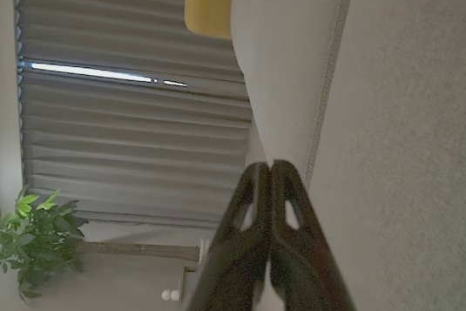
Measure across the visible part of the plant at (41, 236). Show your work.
True size ≈ 74.0 cm
Edge pixels: (2, 270), (76, 208)
Size in the image = √((76 - 2)² + (270 - 208)²) = 97 px
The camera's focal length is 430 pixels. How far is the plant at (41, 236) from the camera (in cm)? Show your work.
Distance = focal length · true size / size in the image = 430 · 74.0 / 97 = 328.0 cm
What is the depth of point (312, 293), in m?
0.07
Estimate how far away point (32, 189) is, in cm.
401.2
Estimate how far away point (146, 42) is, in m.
3.61
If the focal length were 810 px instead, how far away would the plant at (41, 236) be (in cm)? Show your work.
Distance = focal length · true size / size in the image = 810 · 74.0 / 97 = 617.9 cm
